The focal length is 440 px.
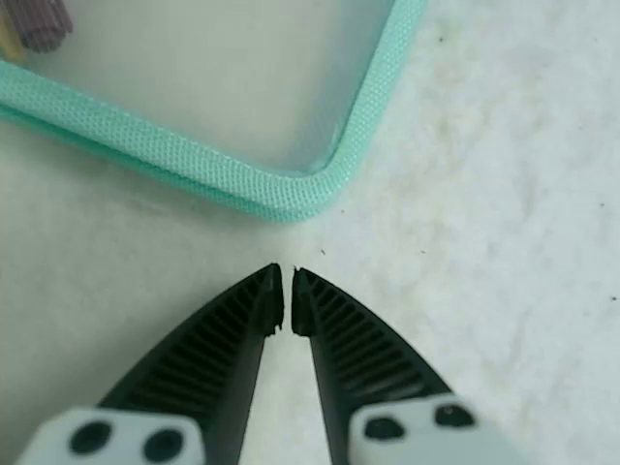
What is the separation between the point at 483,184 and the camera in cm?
18.3

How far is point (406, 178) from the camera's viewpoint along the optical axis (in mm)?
179

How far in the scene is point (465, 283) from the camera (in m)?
0.18

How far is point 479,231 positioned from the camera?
0.18m

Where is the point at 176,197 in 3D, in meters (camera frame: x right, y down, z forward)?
(-0.054, -0.013, 0.164)

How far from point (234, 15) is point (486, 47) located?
10.7 centimetres

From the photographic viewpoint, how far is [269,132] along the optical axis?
170 millimetres

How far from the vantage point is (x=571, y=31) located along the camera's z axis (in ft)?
0.64

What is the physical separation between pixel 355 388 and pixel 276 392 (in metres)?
0.08

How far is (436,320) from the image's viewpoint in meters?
0.17

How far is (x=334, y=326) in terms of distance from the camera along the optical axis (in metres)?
0.11

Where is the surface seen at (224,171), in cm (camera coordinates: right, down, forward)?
(-3.3, -2.1, 15.1)

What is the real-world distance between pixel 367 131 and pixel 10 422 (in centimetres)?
16.2

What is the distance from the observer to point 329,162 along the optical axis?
0.522 feet

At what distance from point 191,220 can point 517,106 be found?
14.5cm

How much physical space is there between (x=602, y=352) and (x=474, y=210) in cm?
8.0

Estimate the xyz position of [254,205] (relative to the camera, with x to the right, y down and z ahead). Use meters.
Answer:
(-0.025, -0.010, 0.164)
